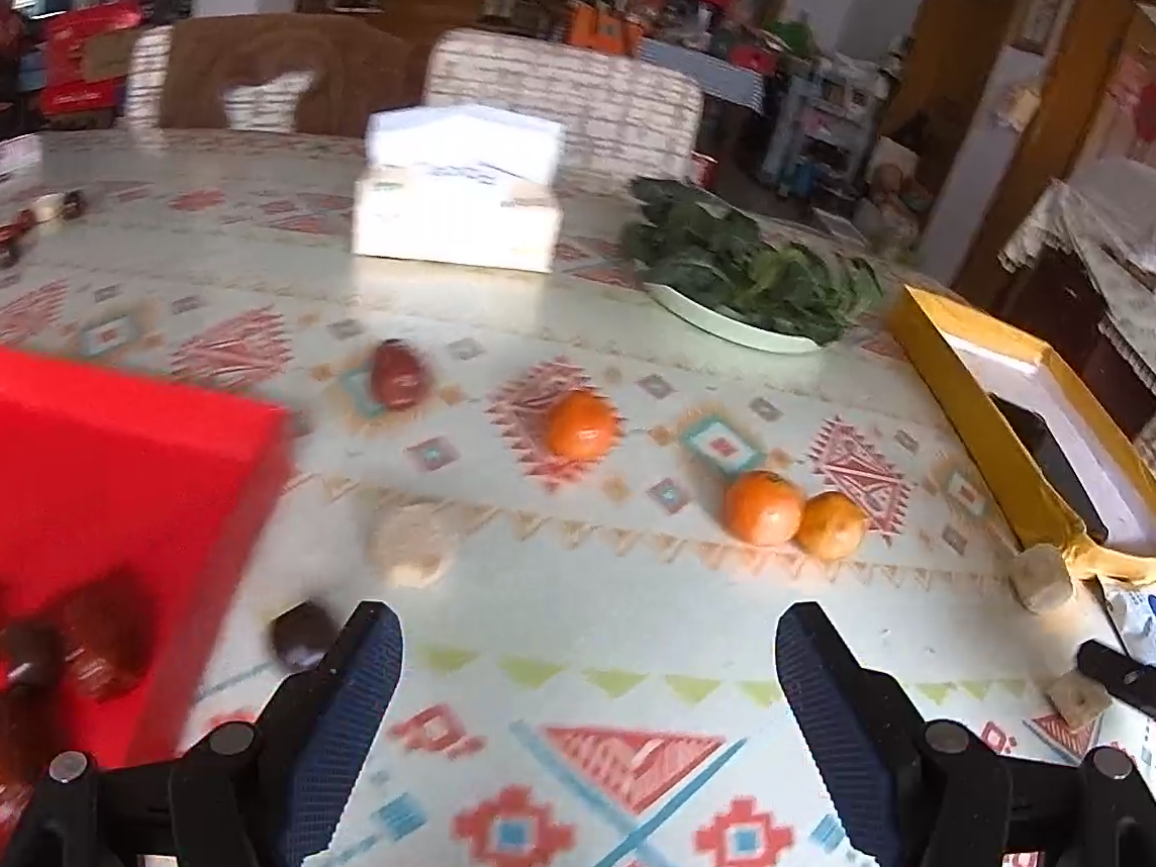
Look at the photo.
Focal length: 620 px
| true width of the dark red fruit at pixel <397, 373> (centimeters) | 3.1 |
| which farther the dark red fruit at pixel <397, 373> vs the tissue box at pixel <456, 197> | tissue box |
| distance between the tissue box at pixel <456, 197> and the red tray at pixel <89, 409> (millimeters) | 266 |
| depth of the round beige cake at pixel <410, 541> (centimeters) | 22.3 |
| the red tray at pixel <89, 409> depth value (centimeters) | 22.8 |
